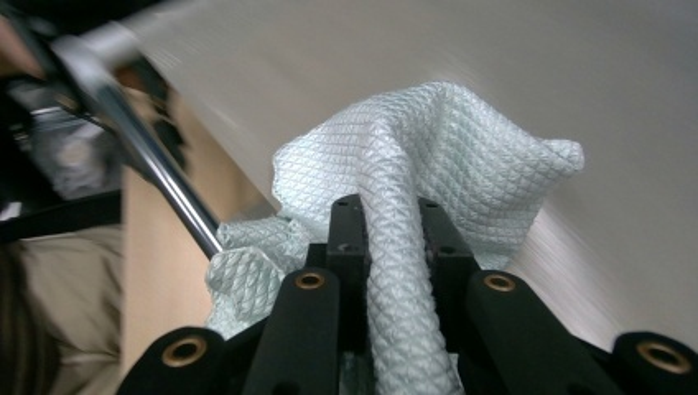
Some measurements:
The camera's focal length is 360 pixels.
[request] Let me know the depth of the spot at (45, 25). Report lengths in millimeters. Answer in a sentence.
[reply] The camera's distance to the spot at (45, 25) comes out to 192 millimetres.
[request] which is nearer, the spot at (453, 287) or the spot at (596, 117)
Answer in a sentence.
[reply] From the camera's viewpoint, the closer of the spot at (453, 287) and the spot at (596, 117) is the spot at (453, 287).
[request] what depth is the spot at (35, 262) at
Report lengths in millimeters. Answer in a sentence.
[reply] The scene depth at the spot at (35, 262) is 385 millimetres.
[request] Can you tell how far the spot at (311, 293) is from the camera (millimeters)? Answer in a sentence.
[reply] The scene depth at the spot at (311, 293) is 65 millimetres.
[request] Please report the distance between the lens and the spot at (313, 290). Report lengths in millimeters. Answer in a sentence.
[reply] From the lens, the spot at (313, 290) is about 66 millimetres away.
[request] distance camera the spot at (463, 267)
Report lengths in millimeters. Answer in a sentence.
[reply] The spot at (463, 267) sits 76 millimetres from the camera.
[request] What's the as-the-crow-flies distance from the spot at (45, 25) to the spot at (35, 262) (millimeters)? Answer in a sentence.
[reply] The vector from the spot at (45, 25) to the spot at (35, 262) has a length of 308 millimetres.
